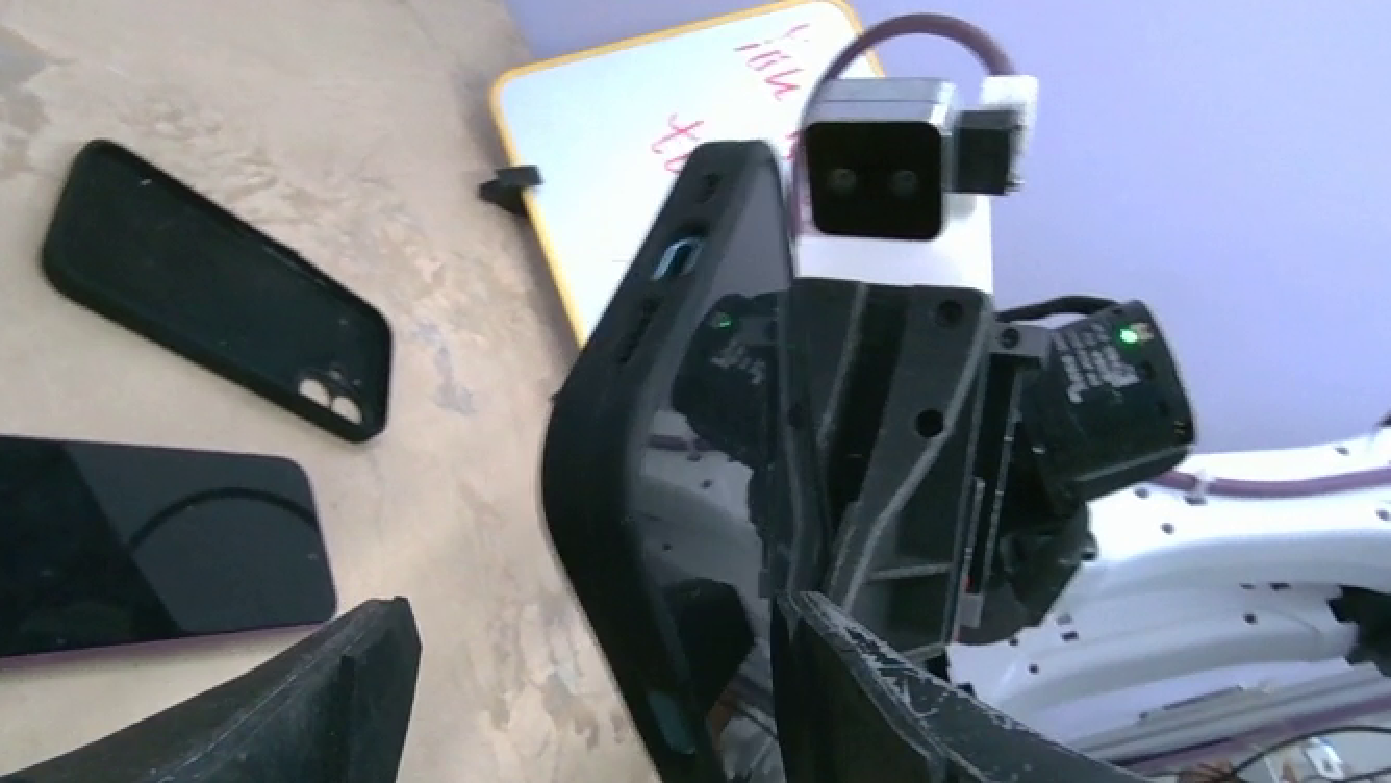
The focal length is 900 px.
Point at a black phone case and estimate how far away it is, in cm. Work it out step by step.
Position in the image: (153, 257)
Endpoints: (58, 201), (388, 384)
Apparent size = √((388 − 58)² + (384 − 201)²) = 377 px
Real size ≈ 15.1 cm
Depth = focal length × real size / apparent size = 900 × 15.1 / 377 = 36.0 cm
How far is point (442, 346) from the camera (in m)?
0.493
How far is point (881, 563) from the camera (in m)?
0.228
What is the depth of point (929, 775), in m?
0.075
